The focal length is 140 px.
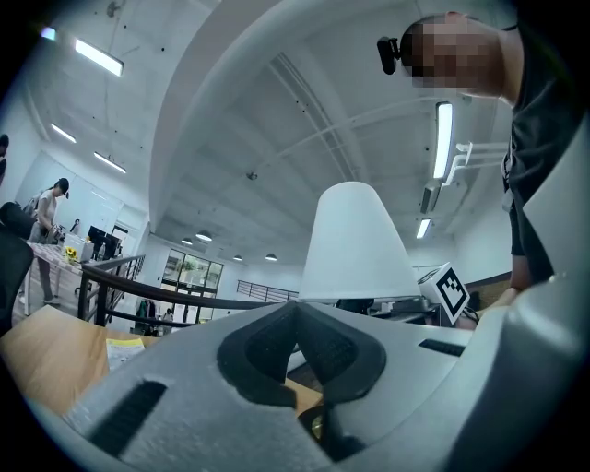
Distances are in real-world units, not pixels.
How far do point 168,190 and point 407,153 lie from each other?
706.6 cm

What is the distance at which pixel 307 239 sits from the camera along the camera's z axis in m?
6.663

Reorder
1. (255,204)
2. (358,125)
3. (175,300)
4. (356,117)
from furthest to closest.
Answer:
(255,204) → (358,125) → (356,117) → (175,300)

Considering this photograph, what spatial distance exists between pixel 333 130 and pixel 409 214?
354.7cm

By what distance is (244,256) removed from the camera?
25.798ft

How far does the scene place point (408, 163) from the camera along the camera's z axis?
215.6 cm

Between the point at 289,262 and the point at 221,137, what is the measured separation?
5.656 metres

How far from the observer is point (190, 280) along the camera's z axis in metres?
6.782

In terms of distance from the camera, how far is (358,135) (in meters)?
1.944

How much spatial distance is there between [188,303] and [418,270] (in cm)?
603.4

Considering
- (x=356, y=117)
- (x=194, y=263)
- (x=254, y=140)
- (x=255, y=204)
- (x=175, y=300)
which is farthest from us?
(x=194, y=263)

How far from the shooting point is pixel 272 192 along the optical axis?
3935mm

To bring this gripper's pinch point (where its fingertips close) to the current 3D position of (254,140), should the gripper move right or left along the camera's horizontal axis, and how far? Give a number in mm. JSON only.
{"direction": "left", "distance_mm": 807}

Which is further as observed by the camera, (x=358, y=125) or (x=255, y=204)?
(x=255, y=204)

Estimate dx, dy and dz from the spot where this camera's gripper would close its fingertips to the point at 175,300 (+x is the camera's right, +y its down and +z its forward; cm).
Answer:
(-88.1, 43.3, 66.8)

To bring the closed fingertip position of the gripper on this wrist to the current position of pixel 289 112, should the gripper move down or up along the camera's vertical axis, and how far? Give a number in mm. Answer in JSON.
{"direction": "up", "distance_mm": 2062}

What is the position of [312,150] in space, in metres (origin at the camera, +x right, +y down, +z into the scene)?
(0.347, -1.668, 2.526)

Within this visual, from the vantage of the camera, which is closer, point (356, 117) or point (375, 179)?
point (356, 117)

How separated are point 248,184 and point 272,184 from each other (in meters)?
0.715

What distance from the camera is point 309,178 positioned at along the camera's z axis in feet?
10.682

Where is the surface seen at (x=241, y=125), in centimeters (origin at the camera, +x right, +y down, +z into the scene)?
(-100.9, -204.3, 213.6)

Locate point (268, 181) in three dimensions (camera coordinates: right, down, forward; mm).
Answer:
(-687, -1403, 3518)

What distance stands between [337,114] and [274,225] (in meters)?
4.696

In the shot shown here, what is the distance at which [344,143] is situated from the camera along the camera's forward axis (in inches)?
79.02

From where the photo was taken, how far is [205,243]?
269.82 inches

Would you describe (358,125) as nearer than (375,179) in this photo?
Yes

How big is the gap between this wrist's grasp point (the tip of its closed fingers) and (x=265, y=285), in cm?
766.4
